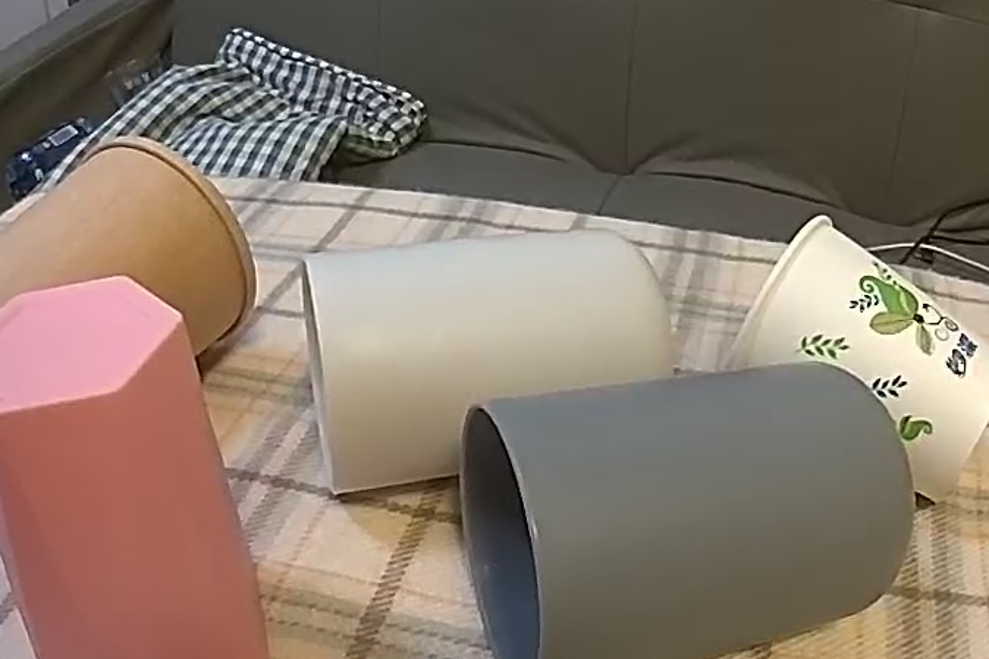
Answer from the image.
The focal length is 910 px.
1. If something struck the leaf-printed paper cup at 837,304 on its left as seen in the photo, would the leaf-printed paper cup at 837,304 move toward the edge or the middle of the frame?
the edge
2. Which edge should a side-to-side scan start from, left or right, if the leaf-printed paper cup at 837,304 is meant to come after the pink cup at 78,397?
left
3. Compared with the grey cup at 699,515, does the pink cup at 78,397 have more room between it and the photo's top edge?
no
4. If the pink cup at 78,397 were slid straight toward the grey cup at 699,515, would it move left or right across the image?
right
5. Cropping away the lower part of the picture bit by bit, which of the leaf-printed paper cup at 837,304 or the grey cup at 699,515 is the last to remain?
the leaf-printed paper cup
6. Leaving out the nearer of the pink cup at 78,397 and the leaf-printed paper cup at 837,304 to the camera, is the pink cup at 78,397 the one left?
no
